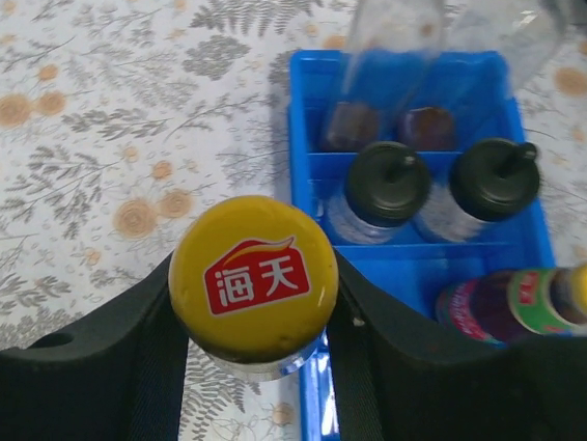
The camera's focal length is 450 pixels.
How far does the camera sit from the sauce bottle @ x=486, y=189? A rough figure will do.
=> 324 millimeters
Planning a pinch grasp on the sauce bottle @ x=486, y=189: how wide is it? A rough figure will do.
=> 55 millimeters
